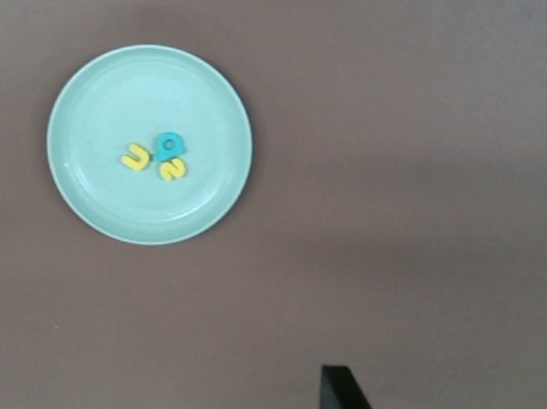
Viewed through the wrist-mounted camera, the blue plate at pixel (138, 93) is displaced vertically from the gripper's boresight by 9.4 centimeters up.
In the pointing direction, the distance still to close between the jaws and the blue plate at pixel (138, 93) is 40.2 centimeters.
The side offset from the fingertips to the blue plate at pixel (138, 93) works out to 4.4 centimeters to the left.
